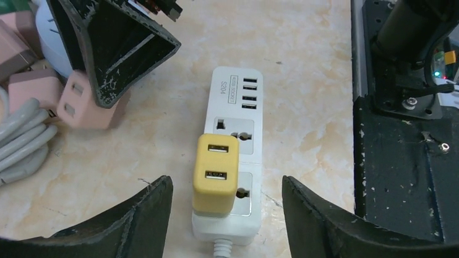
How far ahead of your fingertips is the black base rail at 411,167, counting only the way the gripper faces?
6.5cm
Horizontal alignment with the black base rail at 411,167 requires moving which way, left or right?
right
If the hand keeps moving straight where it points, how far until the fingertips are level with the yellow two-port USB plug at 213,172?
0.8cm
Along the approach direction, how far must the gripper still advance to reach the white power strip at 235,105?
9.9cm
